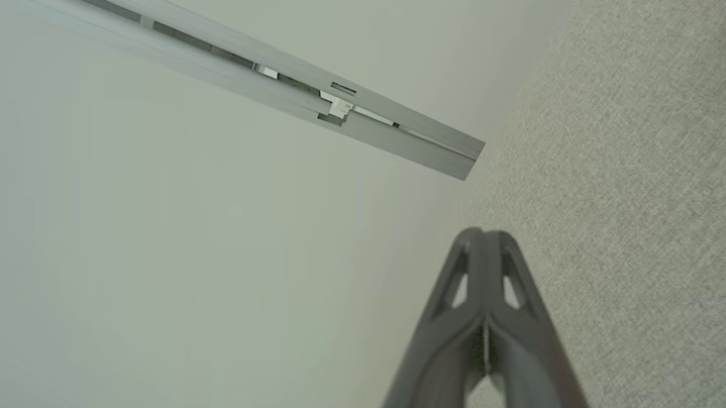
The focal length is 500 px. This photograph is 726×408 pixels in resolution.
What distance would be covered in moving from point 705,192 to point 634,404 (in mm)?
86

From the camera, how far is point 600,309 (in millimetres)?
206

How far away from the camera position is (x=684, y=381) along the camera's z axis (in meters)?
0.155

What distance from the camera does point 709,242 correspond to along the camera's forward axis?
0.528 ft

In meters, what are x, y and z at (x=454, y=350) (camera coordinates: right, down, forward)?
(0.014, 0.022, 0.073)

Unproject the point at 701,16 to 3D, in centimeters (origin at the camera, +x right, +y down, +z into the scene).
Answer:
(15.2, -8.6, 20.0)

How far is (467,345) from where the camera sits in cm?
7.5

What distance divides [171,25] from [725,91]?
0.450m

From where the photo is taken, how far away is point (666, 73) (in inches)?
8.33

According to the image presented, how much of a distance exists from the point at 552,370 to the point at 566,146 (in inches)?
9.56

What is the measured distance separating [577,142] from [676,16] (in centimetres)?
8.2

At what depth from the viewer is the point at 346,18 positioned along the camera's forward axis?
1.578 feet

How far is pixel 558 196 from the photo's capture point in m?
0.268

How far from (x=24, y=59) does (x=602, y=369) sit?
1.796ft

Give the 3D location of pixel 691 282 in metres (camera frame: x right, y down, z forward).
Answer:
(0.120, 0.029, 0.164)

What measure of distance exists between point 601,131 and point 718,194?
0.093m

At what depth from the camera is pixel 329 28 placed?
485mm

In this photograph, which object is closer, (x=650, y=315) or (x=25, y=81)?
(x=650, y=315)

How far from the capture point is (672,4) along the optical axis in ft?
0.730
